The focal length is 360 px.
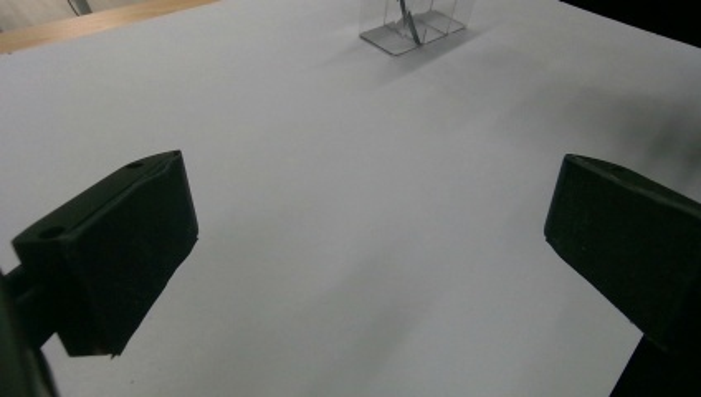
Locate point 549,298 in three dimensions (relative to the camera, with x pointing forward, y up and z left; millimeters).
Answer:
(204, -57, -114)

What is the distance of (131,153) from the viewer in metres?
0.258

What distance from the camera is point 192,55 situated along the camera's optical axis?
347 millimetres

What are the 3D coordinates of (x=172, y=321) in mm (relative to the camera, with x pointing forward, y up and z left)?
(182, -63, 91)

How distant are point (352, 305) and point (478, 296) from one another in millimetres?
71

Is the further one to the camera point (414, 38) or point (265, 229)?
point (414, 38)

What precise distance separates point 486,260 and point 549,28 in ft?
1.216

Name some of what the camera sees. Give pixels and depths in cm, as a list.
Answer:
- holder (414,25): 38.4 cm

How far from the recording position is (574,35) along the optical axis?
430 mm

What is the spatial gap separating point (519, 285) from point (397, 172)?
0.355 ft

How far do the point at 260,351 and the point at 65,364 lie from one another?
9.0 cm

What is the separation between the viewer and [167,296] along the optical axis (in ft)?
0.625

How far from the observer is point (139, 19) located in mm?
429

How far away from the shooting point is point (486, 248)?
8.77 inches

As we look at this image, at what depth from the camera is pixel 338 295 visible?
197mm

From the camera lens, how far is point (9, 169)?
0.791 feet

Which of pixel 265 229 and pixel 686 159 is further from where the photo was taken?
pixel 686 159

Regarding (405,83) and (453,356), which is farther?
(405,83)
